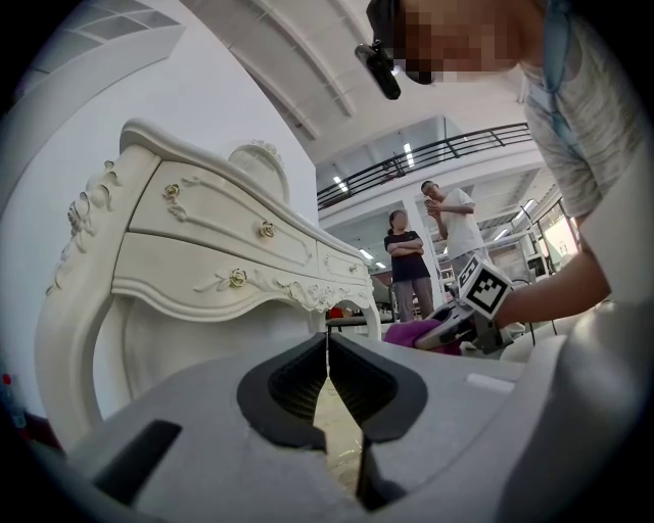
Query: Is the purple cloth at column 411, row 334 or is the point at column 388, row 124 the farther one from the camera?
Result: point at column 388, row 124
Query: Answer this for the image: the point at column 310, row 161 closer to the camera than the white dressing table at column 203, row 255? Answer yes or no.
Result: no
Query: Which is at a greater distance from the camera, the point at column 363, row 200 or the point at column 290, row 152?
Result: point at column 363, row 200
